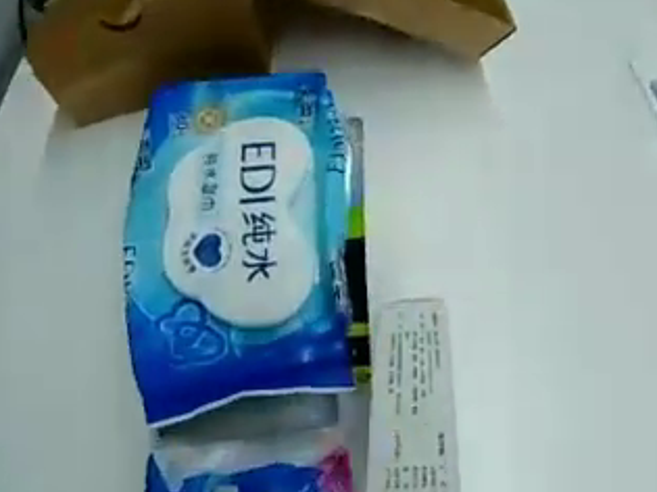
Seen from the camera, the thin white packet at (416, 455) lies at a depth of 11.3 centimeters.
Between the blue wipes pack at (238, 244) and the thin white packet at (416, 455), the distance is 12.5 centimeters.
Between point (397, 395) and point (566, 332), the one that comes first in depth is point (397, 395).
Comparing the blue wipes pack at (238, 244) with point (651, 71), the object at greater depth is point (651, 71).
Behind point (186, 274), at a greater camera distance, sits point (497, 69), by 8.7 centimeters.
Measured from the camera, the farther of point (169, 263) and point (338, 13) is point (338, 13).
